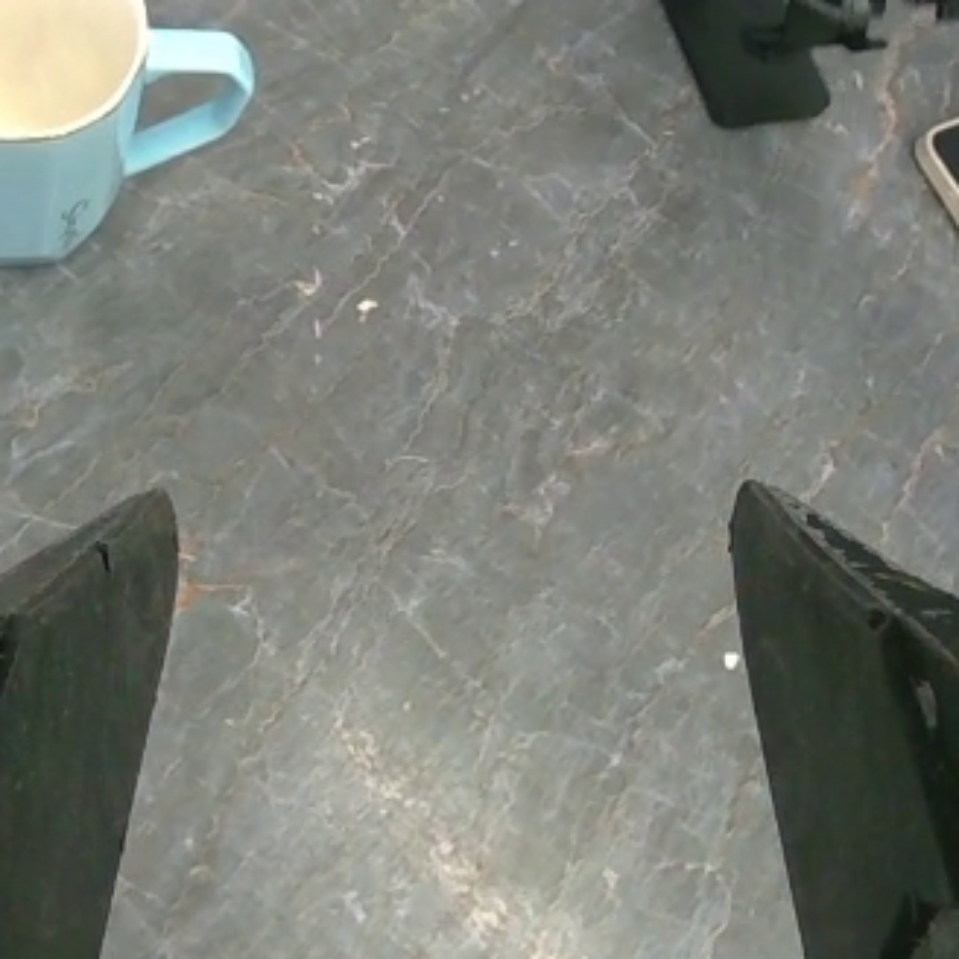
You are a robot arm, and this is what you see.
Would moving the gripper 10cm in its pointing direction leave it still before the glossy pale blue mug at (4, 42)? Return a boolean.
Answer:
true
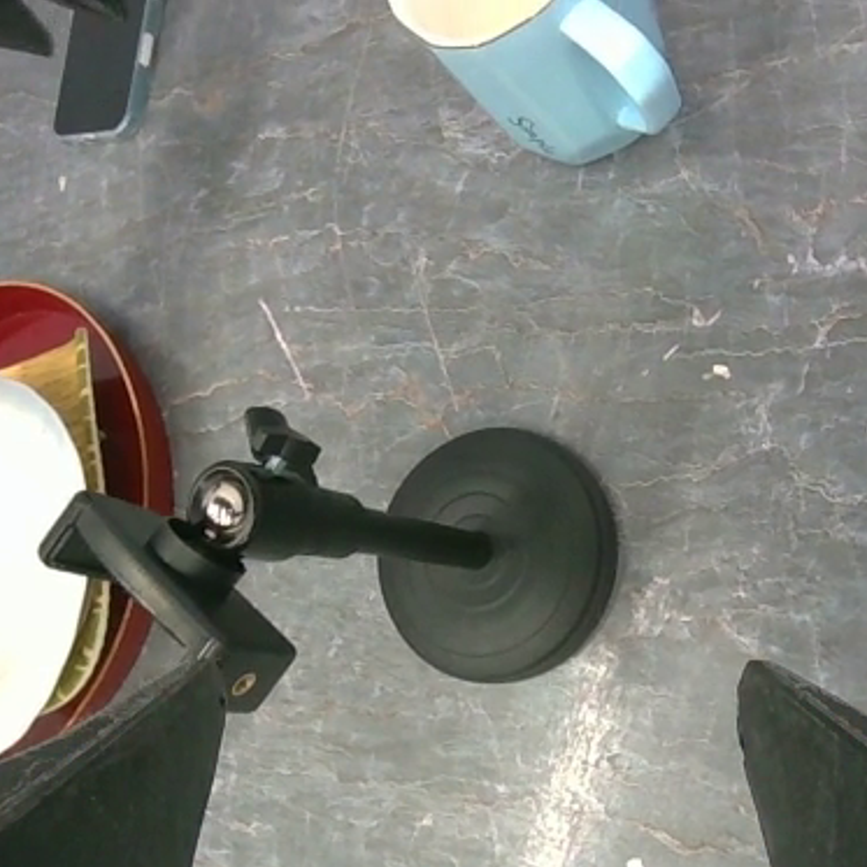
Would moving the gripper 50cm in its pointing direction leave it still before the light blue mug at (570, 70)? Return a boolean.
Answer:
false
